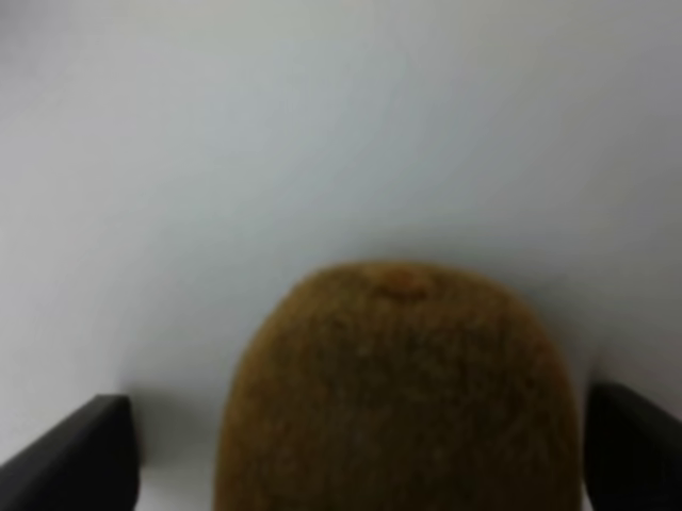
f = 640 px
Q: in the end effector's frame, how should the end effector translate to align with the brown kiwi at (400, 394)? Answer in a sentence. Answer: You point straight at the brown kiwi at (400, 394) after moving 0.2 inches to the right and 0.8 inches up.
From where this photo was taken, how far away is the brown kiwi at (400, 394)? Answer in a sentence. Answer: The brown kiwi at (400, 394) is at a depth of 3.7 inches.
